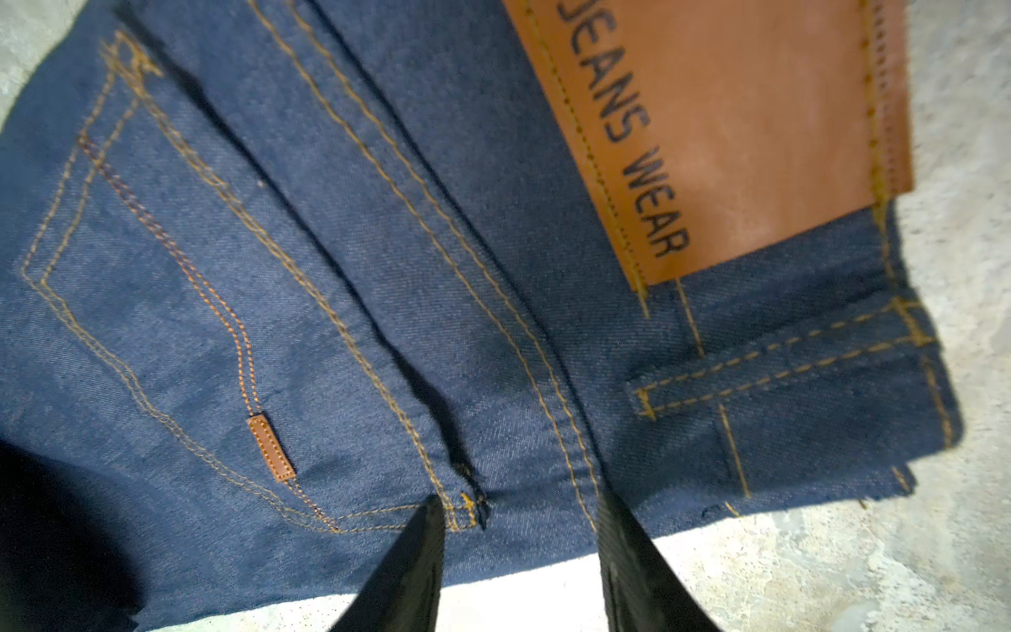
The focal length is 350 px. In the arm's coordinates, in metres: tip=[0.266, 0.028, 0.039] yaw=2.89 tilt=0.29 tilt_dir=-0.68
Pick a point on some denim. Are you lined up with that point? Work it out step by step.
Denim: at (321, 167)
Going straight down, the gripper lands at: (529, 466)
Gap right in the picture ≈ -0.048 m
Gap up in the picture ≈ 0.082 m
Picture right, in the arm's axes = (cos(yaw), sin(yaw)) = (cos(2.89), sin(2.89)) = (-0.969, 0.249)
Picture up, in the arm's axes = (-sin(yaw), cos(yaw)) = (-0.249, -0.969)
Move = gap right · picture right + gap up · picture up = -0.048 · (-0.969, 0.249) + 0.082 · (-0.249, -0.969) = (0.026, -0.091) m
Goal = tip + move = (0.266, 0.028) + (0.026, -0.091) = (0.292, -0.063) m
Distance to move = √(0.026² + (-0.091)²) = 0.095 m
Lined up (within 0.02 m)? 0.095 ≥ 0.02, so no
